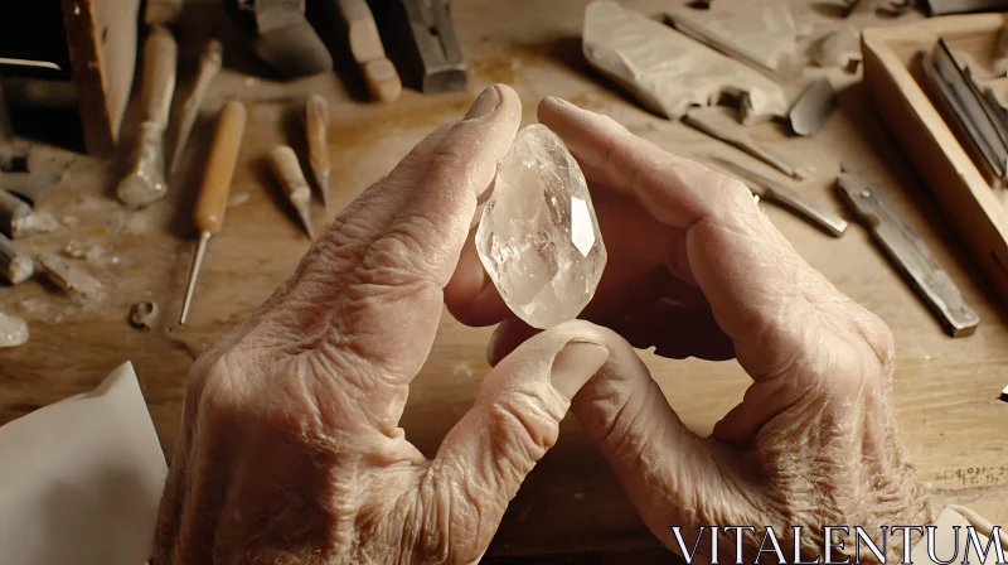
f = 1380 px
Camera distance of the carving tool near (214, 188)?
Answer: Approximately 59.0cm.
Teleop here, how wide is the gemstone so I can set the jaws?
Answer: Approximately 3.9cm.
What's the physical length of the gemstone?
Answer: Approximately 6.4cm.
